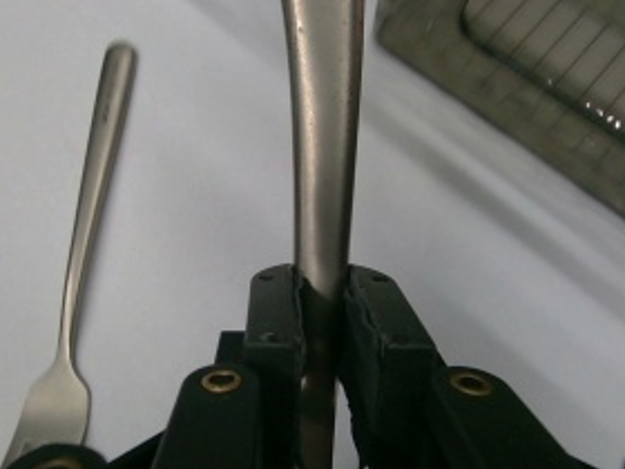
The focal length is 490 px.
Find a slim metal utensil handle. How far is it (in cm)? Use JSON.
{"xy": [117, 74], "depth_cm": 19.5}
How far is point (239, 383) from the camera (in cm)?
6.6
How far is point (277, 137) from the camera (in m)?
0.19
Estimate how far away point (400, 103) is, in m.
0.18
